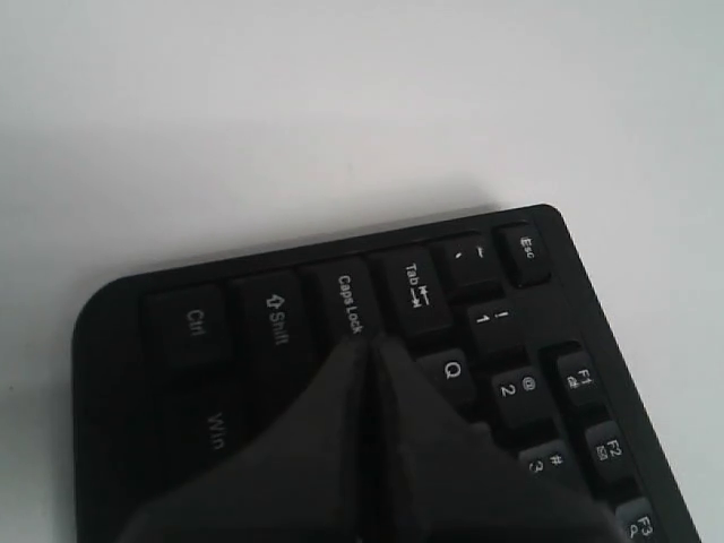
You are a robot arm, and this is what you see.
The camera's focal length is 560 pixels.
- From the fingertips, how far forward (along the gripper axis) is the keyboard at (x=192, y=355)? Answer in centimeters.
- 1.2 centimeters
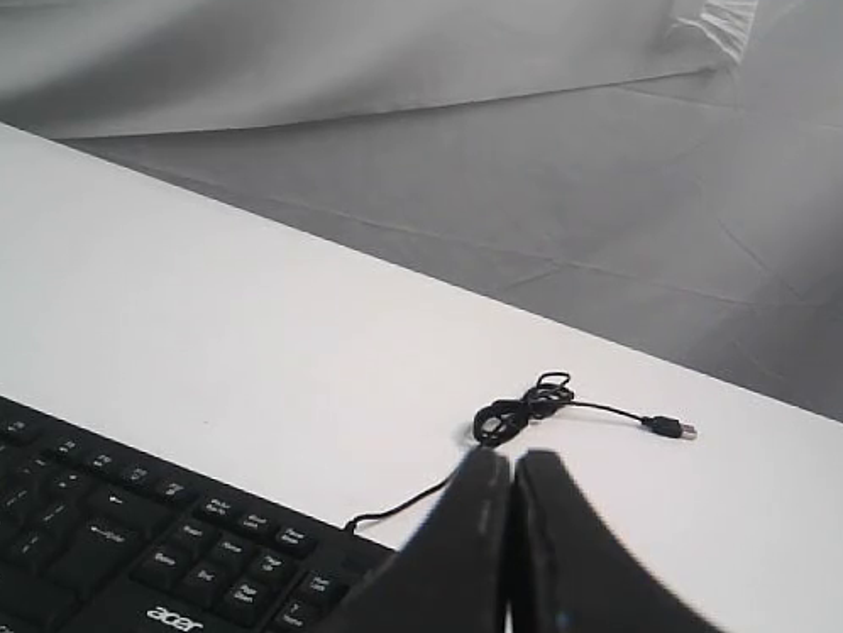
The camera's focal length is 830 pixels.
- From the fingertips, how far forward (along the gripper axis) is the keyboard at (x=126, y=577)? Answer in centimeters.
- 19.0 centimeters
